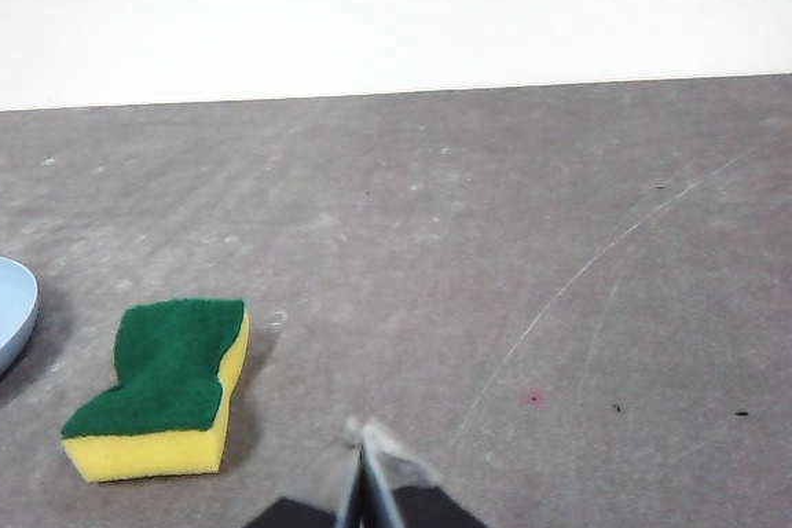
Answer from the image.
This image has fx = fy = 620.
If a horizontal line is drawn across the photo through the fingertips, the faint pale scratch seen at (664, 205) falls above it.
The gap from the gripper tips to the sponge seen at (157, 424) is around 6.2 in.
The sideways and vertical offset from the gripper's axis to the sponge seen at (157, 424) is 3.4 in left and 2.5 in down.
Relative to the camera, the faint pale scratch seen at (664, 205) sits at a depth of 17.7 in.
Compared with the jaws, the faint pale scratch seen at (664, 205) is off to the right.
